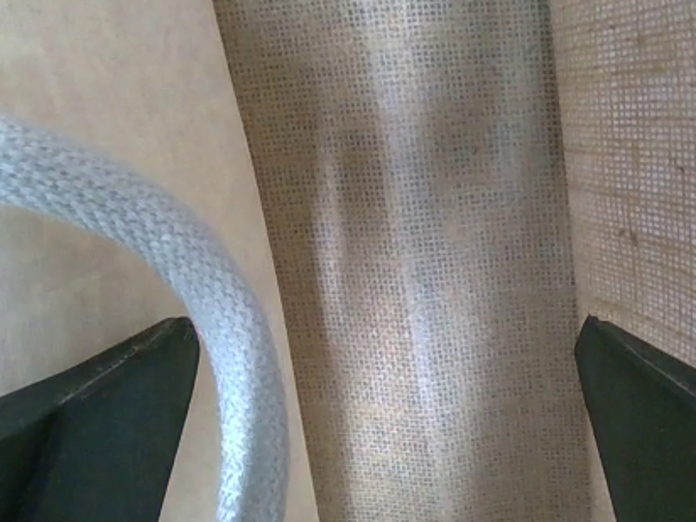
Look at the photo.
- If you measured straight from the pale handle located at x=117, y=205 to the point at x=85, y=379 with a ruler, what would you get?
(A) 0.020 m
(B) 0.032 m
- B
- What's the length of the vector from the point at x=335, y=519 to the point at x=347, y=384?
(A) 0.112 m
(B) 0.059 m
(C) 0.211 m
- B
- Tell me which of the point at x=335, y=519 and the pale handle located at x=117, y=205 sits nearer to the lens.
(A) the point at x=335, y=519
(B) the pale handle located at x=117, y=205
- B
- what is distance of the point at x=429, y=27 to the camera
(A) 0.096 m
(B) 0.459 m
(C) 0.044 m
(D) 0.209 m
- D
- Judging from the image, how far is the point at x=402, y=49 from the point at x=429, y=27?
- 0.011 m.
